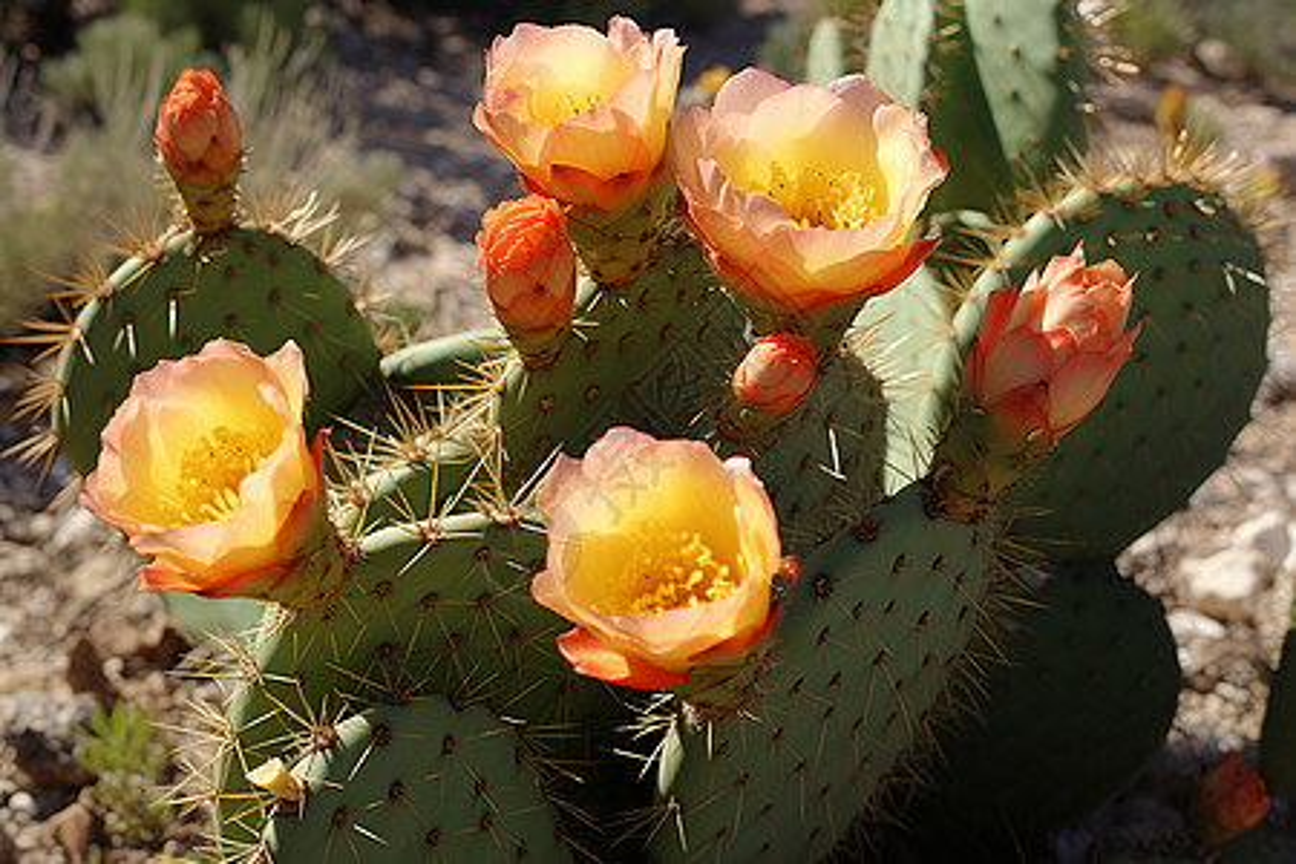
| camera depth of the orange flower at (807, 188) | 21.3 in |
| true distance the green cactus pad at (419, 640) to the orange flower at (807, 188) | 7.3 in |
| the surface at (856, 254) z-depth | 19.8 in |
